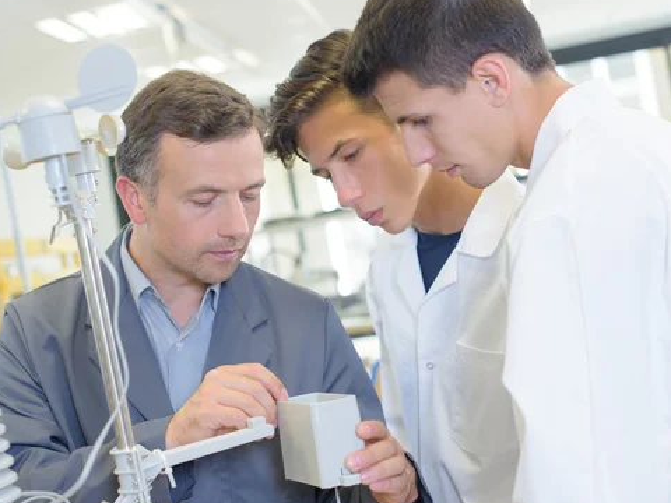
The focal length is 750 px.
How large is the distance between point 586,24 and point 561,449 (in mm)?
4470

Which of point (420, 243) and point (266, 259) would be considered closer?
point (420, 243)

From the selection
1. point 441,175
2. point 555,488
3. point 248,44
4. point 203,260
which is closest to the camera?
point 555,488

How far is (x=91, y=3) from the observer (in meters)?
3.24

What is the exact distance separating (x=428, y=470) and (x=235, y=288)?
0.50 meters

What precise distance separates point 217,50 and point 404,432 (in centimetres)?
328

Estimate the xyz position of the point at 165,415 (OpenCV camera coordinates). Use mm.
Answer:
(-255, 246, 1120)

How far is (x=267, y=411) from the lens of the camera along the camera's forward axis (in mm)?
972

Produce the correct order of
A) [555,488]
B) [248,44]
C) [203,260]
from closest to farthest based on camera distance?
[555,488] < [203,260] < [248,44]

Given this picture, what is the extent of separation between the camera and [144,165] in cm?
129

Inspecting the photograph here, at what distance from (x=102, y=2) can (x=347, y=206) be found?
2292 mm

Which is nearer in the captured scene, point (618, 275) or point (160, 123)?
point (618, 275)

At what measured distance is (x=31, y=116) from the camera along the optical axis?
65 cm

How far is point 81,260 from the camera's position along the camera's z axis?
26.4 inches

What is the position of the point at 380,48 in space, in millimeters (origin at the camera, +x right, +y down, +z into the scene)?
(61, -274, 1014)

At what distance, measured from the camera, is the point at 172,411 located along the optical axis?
1.13 m

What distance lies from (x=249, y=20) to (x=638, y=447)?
11.4ft

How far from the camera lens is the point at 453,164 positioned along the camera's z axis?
40.4 inches

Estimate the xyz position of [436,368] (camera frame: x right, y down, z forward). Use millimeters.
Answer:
(189, 217, 1397)

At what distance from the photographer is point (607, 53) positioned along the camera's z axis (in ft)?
16.5

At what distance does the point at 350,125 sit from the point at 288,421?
2.12 ft

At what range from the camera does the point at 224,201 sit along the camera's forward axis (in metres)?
1.25

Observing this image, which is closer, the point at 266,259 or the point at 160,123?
the point at 160,123
